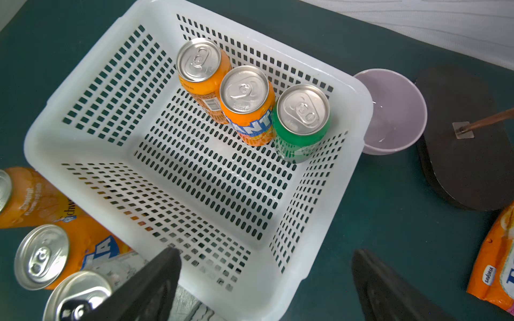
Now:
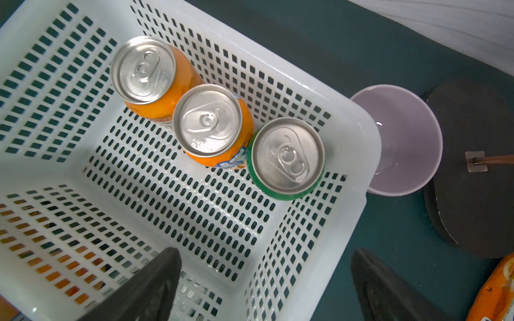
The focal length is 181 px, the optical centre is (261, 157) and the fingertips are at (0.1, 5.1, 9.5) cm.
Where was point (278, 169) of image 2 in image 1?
[296, 119]
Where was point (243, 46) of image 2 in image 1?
[265, 43]
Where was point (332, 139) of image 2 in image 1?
[336, 107]
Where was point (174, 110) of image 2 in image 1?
[220, 84]
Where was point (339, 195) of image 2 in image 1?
[343, 144]
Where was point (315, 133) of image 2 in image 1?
[322, 95]
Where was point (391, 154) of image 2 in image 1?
[387, 125]
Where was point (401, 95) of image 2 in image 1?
[391, 76]
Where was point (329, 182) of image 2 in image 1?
[336, 141]
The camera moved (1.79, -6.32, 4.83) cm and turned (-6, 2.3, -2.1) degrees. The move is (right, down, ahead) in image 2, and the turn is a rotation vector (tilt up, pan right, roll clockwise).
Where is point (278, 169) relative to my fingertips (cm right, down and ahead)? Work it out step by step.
Match in image 1: (296, 119)
Lens distortion: small, but non-square pixels can throw off triangulation
Depth ≈ 13.6 cm
Right of the camera = (x - centre x) * depth / focal length = (278 - 261) * 13.6 / 181 = 1.3 cm
Down from the camera = (y - centre y) * depth / focal length = (169 - 157) * 13.6 / 181 = 0.9 cm
From the fingertips = (right, down, depth) - fingertips = (1.3, 0.9, 13.6) - (0.1, 5.1, 9.5) = (1.2, -4.2, 4.1) cm
Would the fingertips close on that exact spot? no
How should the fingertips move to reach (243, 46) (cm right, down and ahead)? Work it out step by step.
Match in image 1: (265, 43)
Lens distortion: small, but non-square pixels can throw off triangulation
Depth ≈ 16.4 cm
Right of the camera ≈ -1.7 cm
Down from the camera ≈ -9.4 cm
From the fingertips = (right, down, depth) - fingertips = (-1.7, -9.4, 16.4) - (0.1, 5.1, 9.5) = (-1.8, -14.5, 6.9) cm
Would the fingertips close on that exact spot? no
